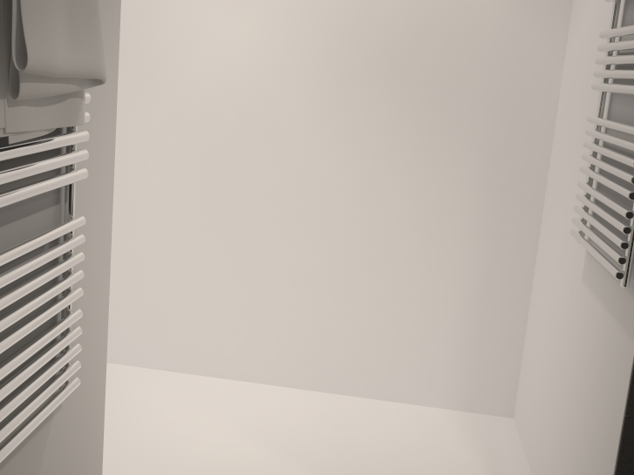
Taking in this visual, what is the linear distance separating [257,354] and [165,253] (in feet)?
1.80

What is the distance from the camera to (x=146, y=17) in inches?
113

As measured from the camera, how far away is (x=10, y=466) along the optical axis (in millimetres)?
1333

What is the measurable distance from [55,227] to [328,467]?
1538 millimetres

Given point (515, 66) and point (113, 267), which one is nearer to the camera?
point (515, 66)

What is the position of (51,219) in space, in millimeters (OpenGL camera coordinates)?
(-479, 33, -1377)

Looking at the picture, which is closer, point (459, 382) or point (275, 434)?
point (275, 434)

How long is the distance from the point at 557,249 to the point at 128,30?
1.75 metres

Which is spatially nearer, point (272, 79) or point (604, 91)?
point (604, 91)

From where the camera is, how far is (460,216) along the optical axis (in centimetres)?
291

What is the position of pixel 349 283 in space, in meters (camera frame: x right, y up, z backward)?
(0.12, -0.18, -3.01)

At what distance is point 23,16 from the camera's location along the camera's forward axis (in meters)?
0.99

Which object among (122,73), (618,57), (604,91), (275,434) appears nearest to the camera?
(618,57)

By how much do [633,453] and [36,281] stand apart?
4.43 feet

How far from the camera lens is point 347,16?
2800 millimetres

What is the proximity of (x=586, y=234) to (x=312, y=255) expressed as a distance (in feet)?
3.94

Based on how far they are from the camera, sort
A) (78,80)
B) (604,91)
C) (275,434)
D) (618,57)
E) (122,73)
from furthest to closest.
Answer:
(122,73), (275,434), (604,91), (618,57), (78,80)

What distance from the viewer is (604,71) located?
201 cm

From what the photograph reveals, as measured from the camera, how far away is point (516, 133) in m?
2.83

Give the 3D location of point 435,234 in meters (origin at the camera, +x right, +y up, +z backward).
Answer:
(0.45, 0.01, -2.94)

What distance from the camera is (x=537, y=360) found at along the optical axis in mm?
2728

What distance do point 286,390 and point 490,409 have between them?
2.61 ft

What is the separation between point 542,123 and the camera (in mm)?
2811
